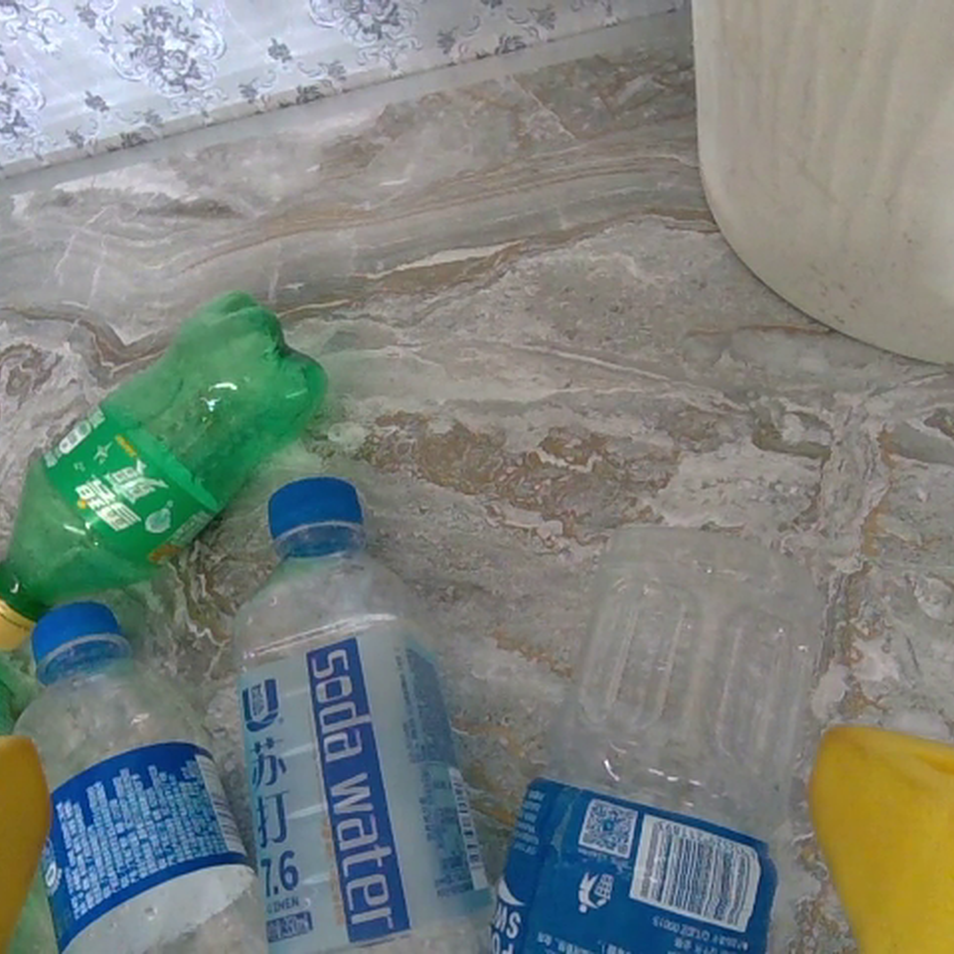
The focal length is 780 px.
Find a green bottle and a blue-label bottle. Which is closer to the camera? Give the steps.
Green bottle: pixel (161, 466), depth: about 27.3 cm
Blue-label bottle: pixel (676, 736), depth: about 18.6 cm
Depths: 18.6 < 27.3
Closer: blue-label bottle
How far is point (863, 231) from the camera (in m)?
0.229
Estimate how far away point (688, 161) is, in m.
0.329
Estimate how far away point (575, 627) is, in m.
0.262
